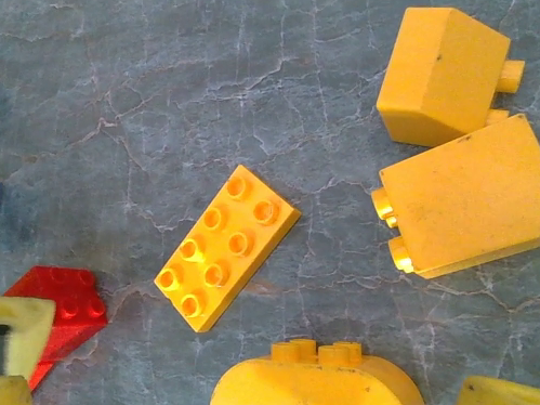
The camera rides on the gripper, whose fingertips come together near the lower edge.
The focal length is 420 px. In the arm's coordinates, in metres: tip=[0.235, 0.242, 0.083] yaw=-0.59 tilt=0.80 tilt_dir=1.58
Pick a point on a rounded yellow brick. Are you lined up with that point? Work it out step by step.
Rounded yellow brick: pixel (319, 393)
Going straight down, the gripper lands at: (305, 376)
Offset right in the picture ≈ 0.004 m
Offset up in the picture ≈ -0.004 m
Picture right, in the arm's axes = (cos(yaw), sin(yaw)) = (cos(-0.59), sin(-0.59)) = (0.831, -0.556)
Picture up, in the arm's axes = (-sin(yaw), cos(yaw)) = (0.556, 0.831)
Move = offset right × picture right + offset up × picture up = 0.004 × (0.831, -0.556) + (-0.004) × (0.556, 0.831) = (0.001, -0.006) m
Target = tip + move = (0.235, 0.242) + (0.001, -0.006) = (0.236, 0.236) m
Distance to move = √(0.001² + (-0.006)²) = 0.006 m
Lined up (within 0.02 m)? 0.006 < 0.02, so yes
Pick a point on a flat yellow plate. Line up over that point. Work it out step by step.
Flat yellow plate: pixel (225, 247)
Going straight down, the gripper lands at: (305, 376)
Offset right in the picture ≈ -0.040 m
Offset up in the picture ≈ 0.044 m
Picture right, in the arm's axes = (cos(yaw), sin(yaw)) = (cos(-0.59), sin(-0.59)) = (0.831, -0.556)
Picture up, in the arm's axes = (-sin(yaw), cos(yaw)) = (0.556, 0.831)
Move = offset right × picture right + offset up × picture up = -0.040 × (0.831, -0.556) + 0.044 × (0.556, 0.831) = (-0.009, 0.059) m
Target = tip + move = (0.235, 0.242) + (-0.009, 0.059) = (0.226, 0.301) m
Distance to move = √((-0.009)² + 0.059²) = 0.060 m
Lined up before the move (within 0.02 m)? 0.060 ≥ 0.02, so no
